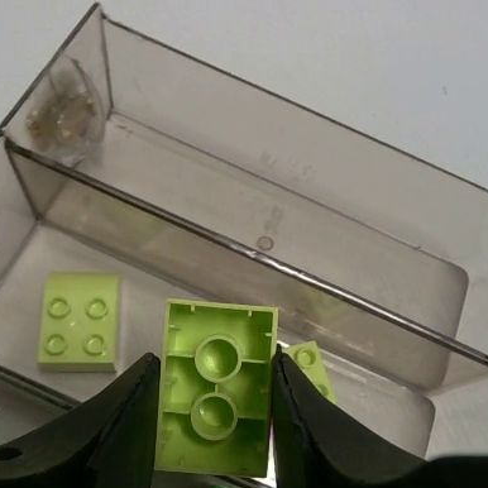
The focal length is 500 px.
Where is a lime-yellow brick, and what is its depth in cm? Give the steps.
Location: (216, 402)
Edge pixels: (210, 472), (222, 303)
Size in pixels = sqrt((222 - 210)^2 + (472 - 303)^2) = 169 px
Real size: about 4.7 cm
Depth = focal length * real size / size in pixels = 500 * 4.7 / 169 = 13.9 cm
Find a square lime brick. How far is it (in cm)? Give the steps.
Location: (80, 320)
Edge pixels: (76, 372), (80, 273)
Size in pixels = sqrt((80 - 76)^2 + (372 - 273)^2) = 99 px
Real size: about 4.4 cm
Depth = focal length * real size / size in pixels = 500 * 4.4 / 99 = 22.2 cm
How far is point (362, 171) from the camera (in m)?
0.242
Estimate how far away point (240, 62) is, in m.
0.301
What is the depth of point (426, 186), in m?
0.233
